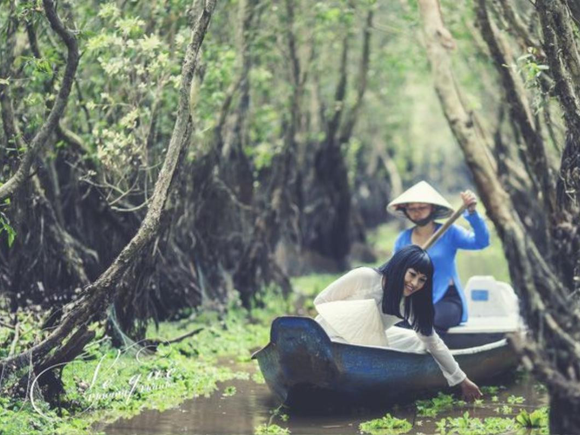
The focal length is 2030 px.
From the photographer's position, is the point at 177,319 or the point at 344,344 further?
the point at 177,319

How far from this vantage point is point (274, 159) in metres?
32.6

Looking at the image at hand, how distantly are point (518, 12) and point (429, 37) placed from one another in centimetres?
912

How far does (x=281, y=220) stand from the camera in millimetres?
32062

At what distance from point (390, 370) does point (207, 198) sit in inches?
404

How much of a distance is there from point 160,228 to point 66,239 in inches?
56.6

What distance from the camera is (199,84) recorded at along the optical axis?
23.1 meters

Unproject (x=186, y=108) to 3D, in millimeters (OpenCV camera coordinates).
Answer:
(-850, -899, 16687)

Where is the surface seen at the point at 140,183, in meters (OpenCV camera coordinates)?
(-1.63, -0.37, 22.14)

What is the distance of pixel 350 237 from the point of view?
1628 inches

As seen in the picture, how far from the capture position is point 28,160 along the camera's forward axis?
1583cm

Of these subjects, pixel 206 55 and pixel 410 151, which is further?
pixel 410 151

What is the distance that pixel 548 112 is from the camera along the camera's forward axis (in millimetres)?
21846

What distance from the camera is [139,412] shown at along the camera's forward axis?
16937 millimetres

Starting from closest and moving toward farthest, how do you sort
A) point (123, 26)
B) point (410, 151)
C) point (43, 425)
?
1. point (43, 425)
2. point (123, 26)
3. point (410, 151)

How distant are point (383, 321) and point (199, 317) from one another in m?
9.45

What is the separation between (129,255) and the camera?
15.9 metres

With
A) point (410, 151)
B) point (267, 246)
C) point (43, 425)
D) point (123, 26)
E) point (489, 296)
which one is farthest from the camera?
point (410, 151)

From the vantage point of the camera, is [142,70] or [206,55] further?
[206,55]

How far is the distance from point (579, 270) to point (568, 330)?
561 centimetres

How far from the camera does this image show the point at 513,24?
21.0 meters

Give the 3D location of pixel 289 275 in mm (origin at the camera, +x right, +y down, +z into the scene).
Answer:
(-10, 1059, 37281)

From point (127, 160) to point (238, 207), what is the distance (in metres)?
8.45
